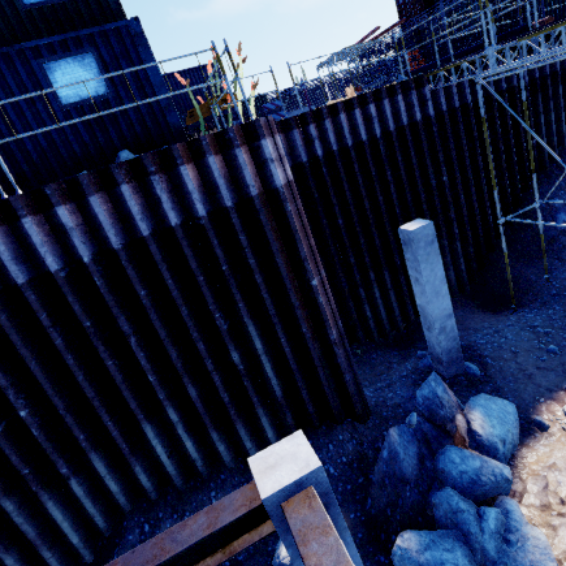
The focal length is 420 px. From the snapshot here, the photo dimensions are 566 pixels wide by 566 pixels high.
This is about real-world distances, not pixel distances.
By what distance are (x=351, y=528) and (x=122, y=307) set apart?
19.3 ft

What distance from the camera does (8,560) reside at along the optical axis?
8.02m

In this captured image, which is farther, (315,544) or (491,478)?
(491,478)

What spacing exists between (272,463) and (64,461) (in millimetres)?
5592

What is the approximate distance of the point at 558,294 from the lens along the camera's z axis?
12.2 metres

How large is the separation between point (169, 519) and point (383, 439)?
15.4ft

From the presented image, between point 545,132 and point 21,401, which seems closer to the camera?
point 21,401

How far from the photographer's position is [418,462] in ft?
24.5

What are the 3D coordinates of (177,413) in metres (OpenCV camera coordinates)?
(-1.98, 2.52, 8.33)

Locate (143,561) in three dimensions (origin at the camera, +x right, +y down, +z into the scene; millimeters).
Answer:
(-1185, 2427, 3780)

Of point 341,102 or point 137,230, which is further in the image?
point 341,102

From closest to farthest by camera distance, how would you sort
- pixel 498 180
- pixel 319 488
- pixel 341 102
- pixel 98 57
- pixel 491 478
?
pixel 319 488, pixel 491 478, pixel 98 57, pixel 341 102, pixel 498 180

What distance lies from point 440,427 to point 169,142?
8.32 meters

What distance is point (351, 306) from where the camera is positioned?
13.4 metres

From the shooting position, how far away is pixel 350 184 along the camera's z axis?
1261cm

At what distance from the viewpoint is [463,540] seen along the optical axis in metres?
6.23

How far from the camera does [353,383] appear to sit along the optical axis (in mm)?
9370

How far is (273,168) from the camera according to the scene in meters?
7.74

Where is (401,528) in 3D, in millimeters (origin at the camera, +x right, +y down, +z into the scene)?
(2150, 4408, 7257)

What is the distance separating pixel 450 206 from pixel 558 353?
5.86 meters

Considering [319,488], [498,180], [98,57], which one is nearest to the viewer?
[319,488]

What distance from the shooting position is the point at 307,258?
831 cm

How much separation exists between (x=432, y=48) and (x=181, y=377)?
62.0 ft
